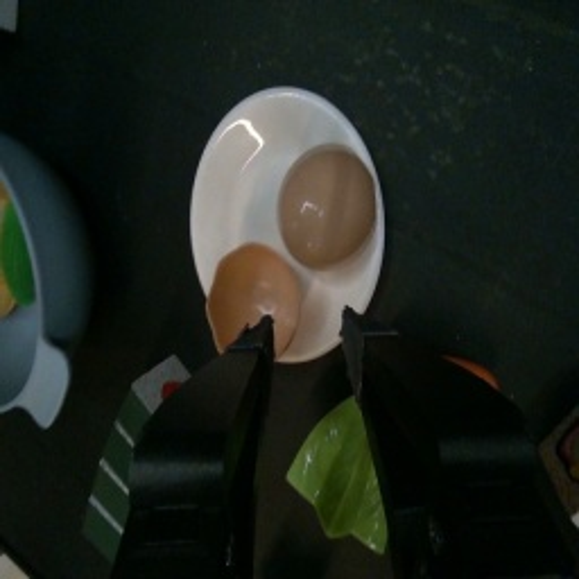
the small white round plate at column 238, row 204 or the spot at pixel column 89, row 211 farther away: the spot at pixel column 89, row 211
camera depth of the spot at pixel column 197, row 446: 7.3 centimetres
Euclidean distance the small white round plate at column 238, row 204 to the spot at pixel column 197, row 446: 13.7 centimetres
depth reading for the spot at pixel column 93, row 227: 24.9 centimetres
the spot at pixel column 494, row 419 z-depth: 7.4 centimetres
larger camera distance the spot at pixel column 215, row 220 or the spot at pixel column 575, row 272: the spot at pixel column 215, row 220
